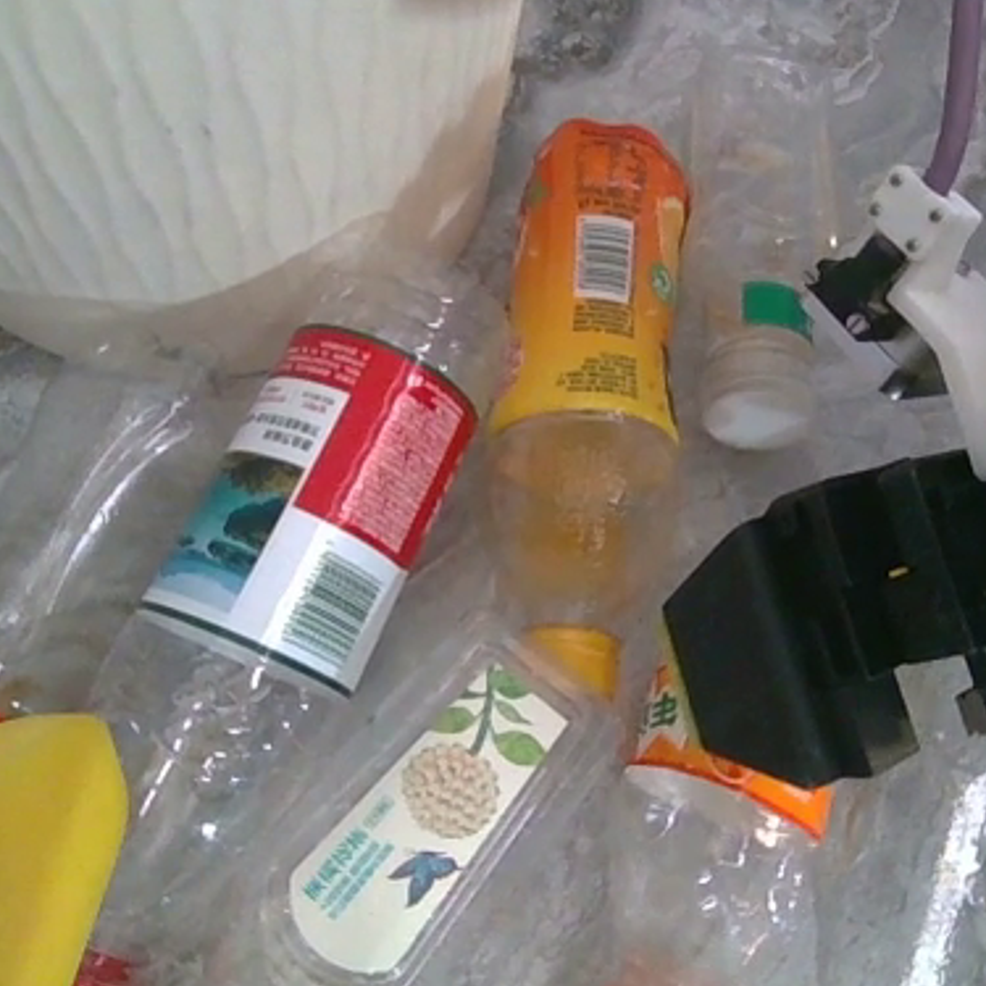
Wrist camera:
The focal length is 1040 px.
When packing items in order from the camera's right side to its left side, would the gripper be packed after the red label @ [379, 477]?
no

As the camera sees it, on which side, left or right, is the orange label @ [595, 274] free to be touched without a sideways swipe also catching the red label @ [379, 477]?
right

